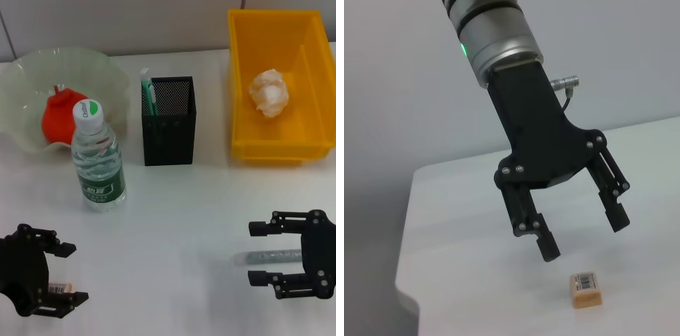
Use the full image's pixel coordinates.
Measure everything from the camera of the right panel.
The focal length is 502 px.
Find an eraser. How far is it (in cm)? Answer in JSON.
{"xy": [587, 289], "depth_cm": 40.7}
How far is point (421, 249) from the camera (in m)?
0.547
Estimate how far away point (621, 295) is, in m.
0.416
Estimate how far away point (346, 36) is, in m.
0.796
